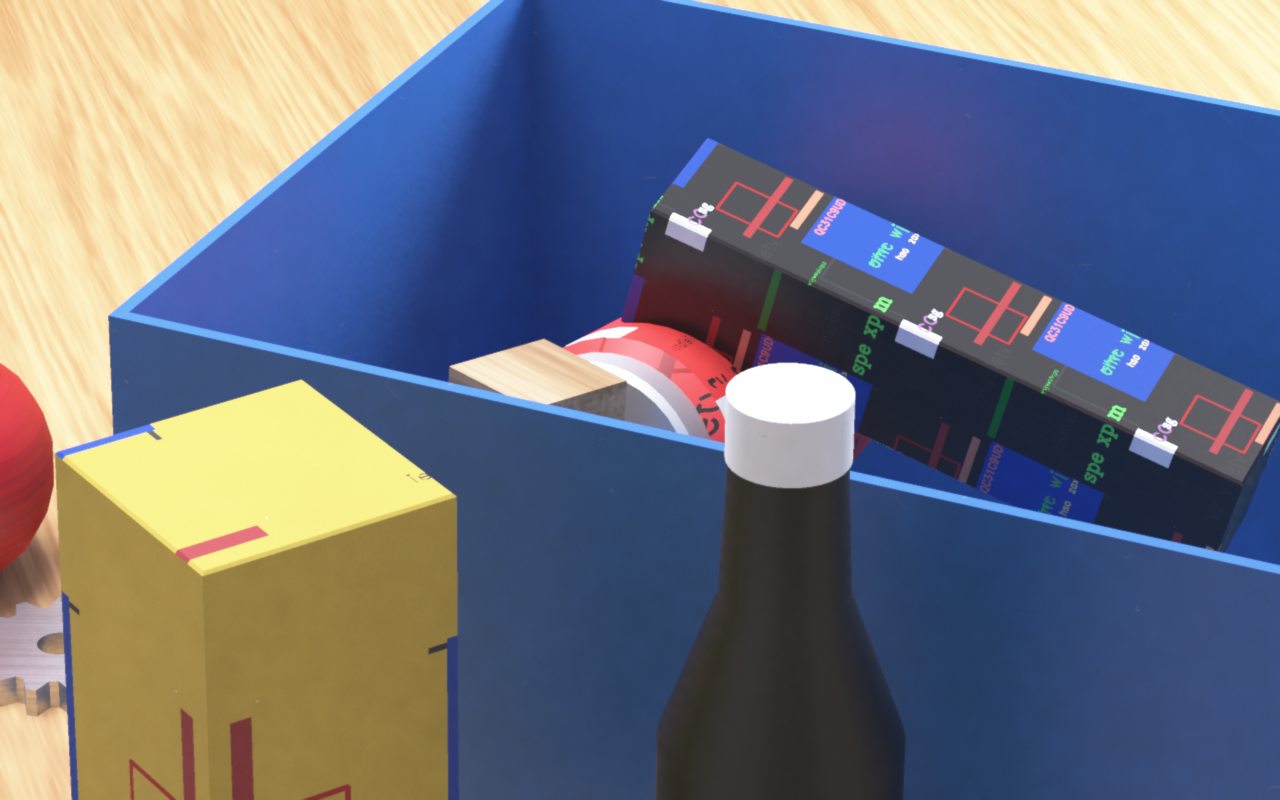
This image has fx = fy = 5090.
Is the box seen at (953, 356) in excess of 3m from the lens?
no

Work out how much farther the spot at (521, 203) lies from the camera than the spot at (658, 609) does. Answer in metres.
0.27m

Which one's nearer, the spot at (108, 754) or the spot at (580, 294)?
the spot at (108, 754)

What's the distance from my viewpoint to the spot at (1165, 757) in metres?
1.27m

